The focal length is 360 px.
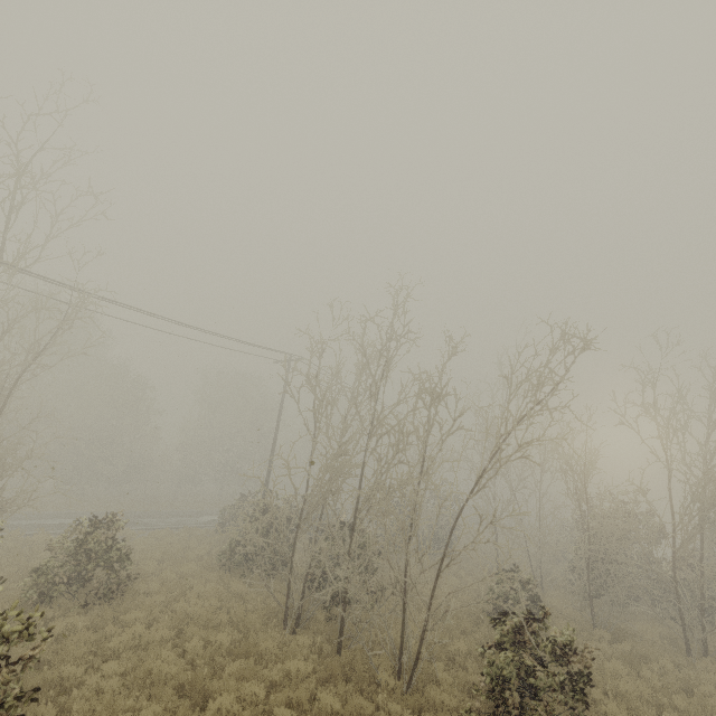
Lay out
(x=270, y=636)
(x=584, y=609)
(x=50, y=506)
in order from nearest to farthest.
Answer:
(x=270, y=636) → (x=584, y=609) → (x=50, y=506)

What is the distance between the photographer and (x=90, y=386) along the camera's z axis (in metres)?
34.2

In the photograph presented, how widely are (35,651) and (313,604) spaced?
327 inches

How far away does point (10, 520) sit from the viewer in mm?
20781

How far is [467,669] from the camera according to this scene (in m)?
10.4

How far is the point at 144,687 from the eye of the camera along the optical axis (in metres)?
7.90

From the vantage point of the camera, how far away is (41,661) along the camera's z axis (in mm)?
8523

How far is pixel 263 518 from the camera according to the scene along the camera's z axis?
11750 mm

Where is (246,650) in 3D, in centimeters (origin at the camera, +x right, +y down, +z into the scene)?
(-305, 802, 981)

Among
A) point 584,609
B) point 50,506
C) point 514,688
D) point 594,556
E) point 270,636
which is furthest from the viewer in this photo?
point 50,506

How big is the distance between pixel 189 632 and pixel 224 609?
2466 millimetres

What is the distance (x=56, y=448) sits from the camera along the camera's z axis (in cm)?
3162

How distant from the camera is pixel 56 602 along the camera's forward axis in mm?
11016

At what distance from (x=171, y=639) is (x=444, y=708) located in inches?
293

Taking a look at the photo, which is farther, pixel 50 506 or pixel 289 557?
pixel 50 506

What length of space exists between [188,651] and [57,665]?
108 inches

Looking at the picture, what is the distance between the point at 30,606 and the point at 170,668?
5507 millimetres

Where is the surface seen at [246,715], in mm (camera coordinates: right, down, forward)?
(-2071, 6650, 6660)

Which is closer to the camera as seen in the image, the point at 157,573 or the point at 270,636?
the point at 270,636

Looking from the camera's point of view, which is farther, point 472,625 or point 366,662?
point 472,625

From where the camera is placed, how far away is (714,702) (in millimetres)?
10062
